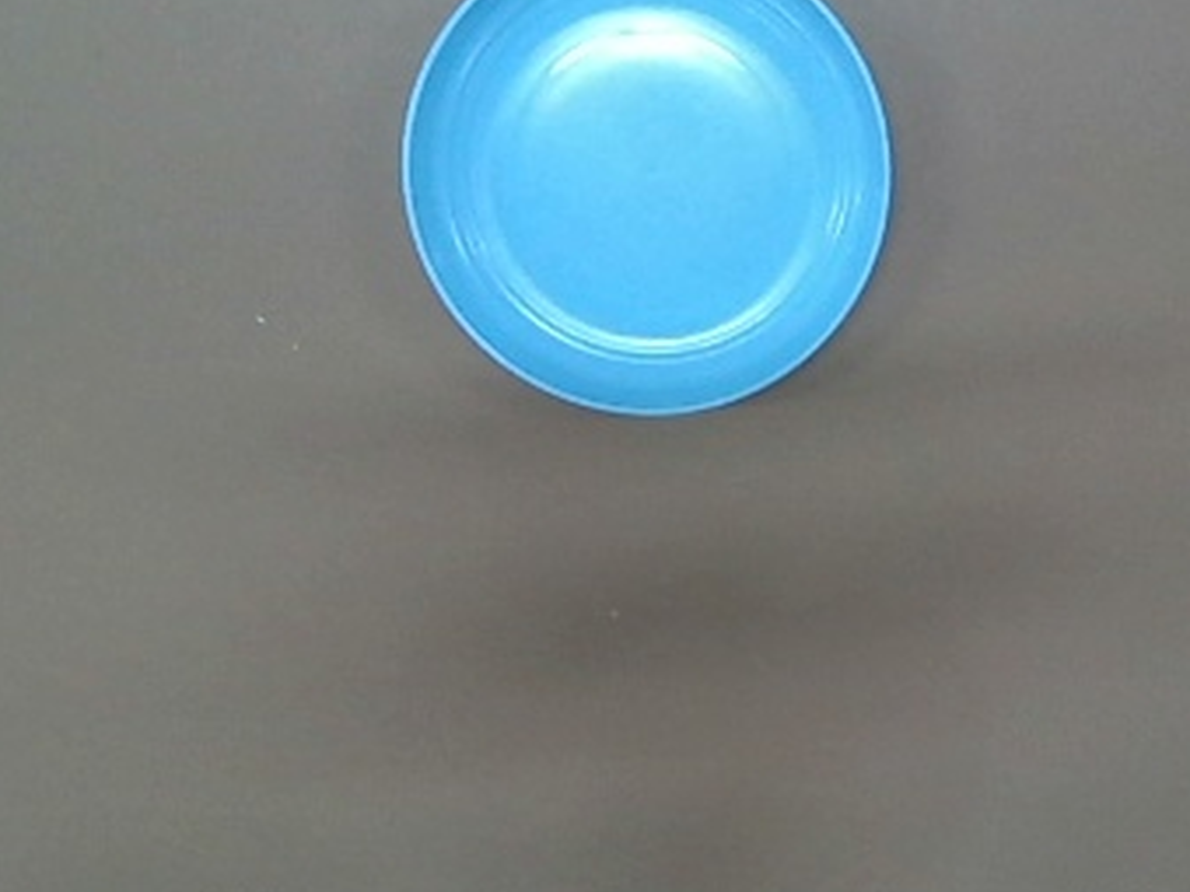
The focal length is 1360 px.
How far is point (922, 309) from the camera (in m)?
0.593
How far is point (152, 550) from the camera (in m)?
0.614
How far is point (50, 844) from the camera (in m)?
0.652
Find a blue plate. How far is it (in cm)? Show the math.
Pixel: (652, 173)
Edges: (404, 169), (894, 169)
Apparent size = 894 - 404 = 490 px
True size: about 19.9 cm
Distance from the camera = focal length * true size / apparent size = 1360 * 19.9 / 490 = 55.2 cm
